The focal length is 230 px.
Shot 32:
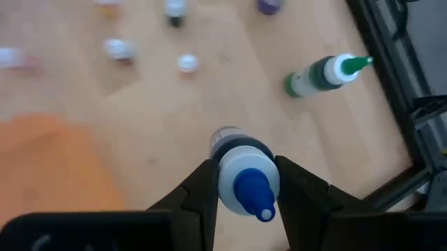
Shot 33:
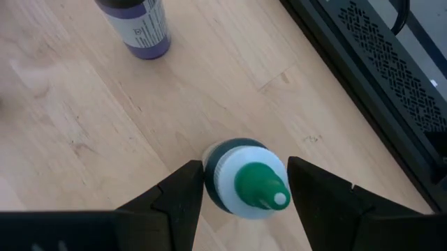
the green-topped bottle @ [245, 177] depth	8 centimetres
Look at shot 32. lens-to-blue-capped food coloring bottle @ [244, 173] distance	9 centimetres
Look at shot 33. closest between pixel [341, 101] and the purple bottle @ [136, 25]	the purple bottle @ [136, 25]
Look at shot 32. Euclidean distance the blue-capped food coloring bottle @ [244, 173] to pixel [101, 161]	21 centimetres
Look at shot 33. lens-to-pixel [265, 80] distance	18 centimetres
